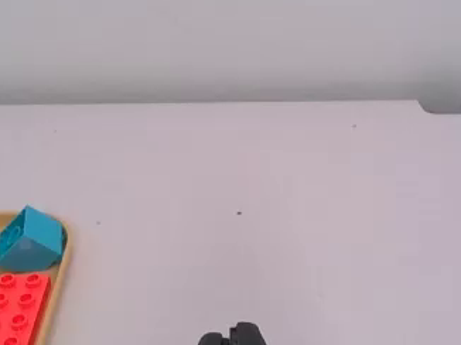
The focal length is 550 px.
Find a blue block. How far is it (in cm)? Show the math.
Position in the image: (34, 238)
Edge pixels: (2, 233), (62, 253)
Size in the image = sqrt((62 - 2)^2 + (253 - 233)^2) = 63 px
Physical size ≈ 4.3 cm
Depth = focal length * physical size / size in the image = 550 * 4.3 / 63 = 37.5 cm
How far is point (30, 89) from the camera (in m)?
0.580
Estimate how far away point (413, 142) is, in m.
0.503
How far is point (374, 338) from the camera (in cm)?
32.0
